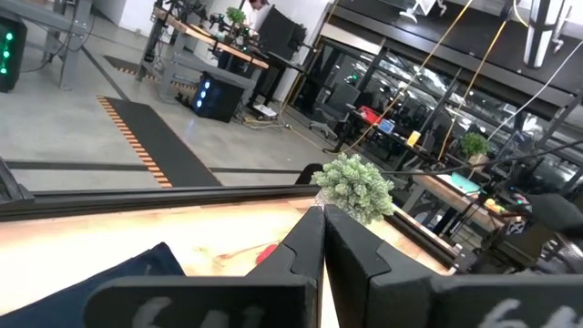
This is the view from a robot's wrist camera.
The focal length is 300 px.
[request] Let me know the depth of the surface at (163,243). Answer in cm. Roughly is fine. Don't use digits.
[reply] twenty-eight centimetres
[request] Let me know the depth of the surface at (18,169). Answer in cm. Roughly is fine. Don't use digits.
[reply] one hundred thirty-nine centimetres
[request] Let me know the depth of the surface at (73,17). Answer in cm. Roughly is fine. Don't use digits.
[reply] two hundred fifteen centimetres
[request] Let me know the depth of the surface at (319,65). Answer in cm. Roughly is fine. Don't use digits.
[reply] five hundred three centimetres
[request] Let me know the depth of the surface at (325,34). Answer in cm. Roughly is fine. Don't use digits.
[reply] four hundred ninety-nine centimetres
